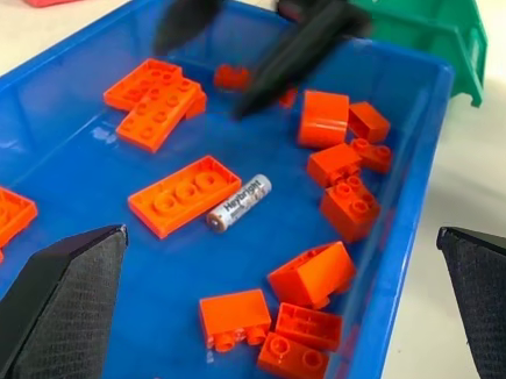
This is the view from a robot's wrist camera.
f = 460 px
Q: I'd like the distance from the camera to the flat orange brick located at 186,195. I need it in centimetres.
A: 26.5 centimetres
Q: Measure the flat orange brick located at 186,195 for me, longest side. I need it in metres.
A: 0.060 metres
